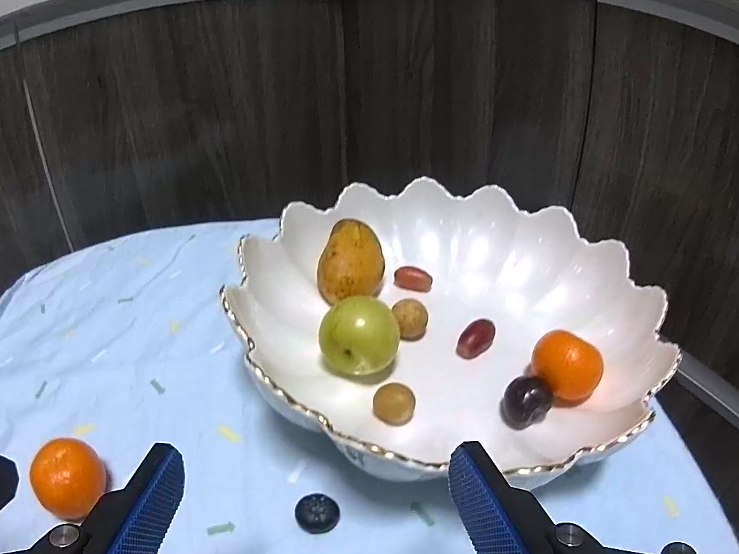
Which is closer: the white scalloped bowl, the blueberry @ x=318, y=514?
The blueberry.
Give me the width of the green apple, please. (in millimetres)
47 millimeters.
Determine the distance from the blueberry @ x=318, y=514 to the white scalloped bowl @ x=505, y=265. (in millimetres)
250 millimeters.
